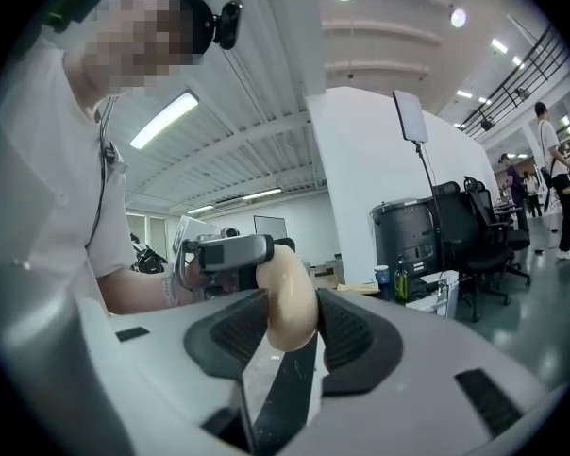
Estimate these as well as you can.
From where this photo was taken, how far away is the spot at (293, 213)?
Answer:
458.9 cm
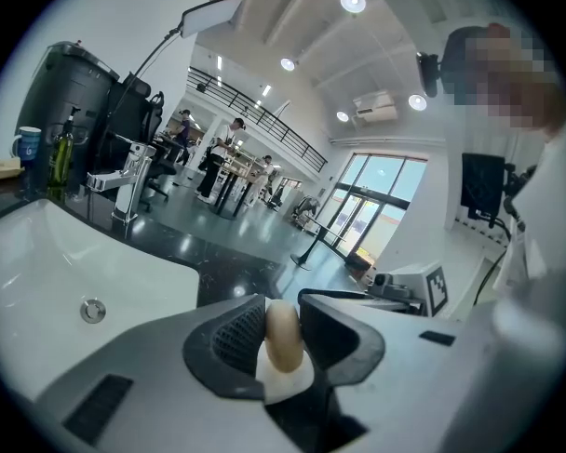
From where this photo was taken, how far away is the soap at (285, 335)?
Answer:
8.4 cm
